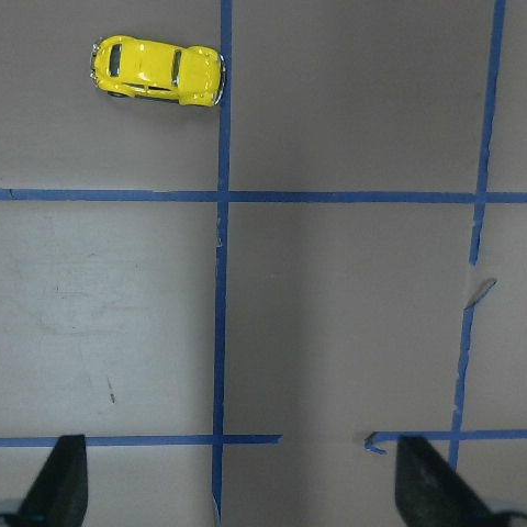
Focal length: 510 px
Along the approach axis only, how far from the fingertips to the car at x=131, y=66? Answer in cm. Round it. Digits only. 28
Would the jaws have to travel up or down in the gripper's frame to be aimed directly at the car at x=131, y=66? up
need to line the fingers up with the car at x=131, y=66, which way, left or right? left
